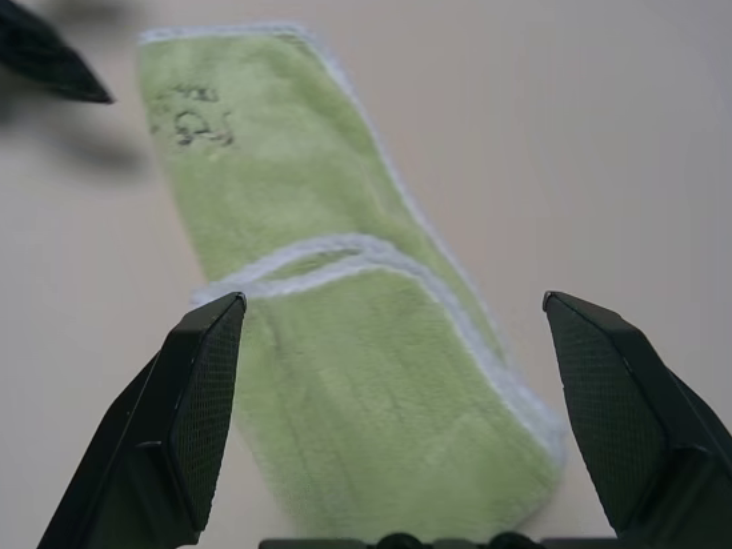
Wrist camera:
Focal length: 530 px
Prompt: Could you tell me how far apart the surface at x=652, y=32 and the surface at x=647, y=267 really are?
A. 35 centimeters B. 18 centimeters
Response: B. 18 centimeters

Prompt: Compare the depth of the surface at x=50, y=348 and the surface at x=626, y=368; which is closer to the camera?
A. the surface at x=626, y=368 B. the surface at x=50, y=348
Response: A. the surface at x=626, y=368

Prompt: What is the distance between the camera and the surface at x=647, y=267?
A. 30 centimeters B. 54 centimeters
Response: A. 30 centimeters

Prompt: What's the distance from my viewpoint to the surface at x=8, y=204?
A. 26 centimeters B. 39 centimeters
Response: A. 26 centimeters

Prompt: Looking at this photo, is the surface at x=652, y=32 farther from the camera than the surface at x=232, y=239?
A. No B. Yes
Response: B. Yes

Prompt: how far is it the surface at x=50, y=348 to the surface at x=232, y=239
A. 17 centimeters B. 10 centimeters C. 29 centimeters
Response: B. 10 centimeters

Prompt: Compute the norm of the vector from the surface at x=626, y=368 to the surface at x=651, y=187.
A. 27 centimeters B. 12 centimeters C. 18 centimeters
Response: A. 27 centimeters

